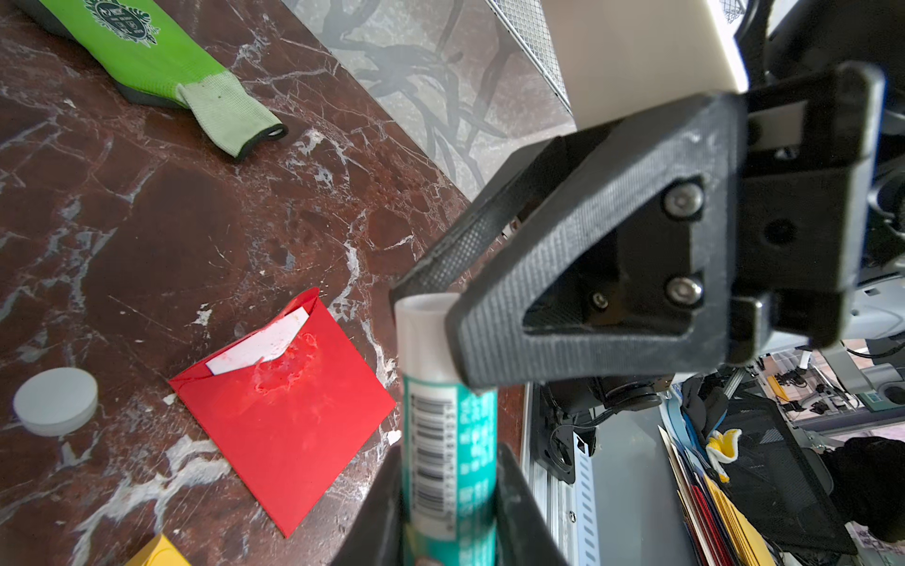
By how much, and which way, is the red envelope off to the side of the gripper? I need it in millimetres.
left: 109 mm
Give the along-axis distance from the fingertip plane to the red envelope. I need it in millimetres.
90 mm
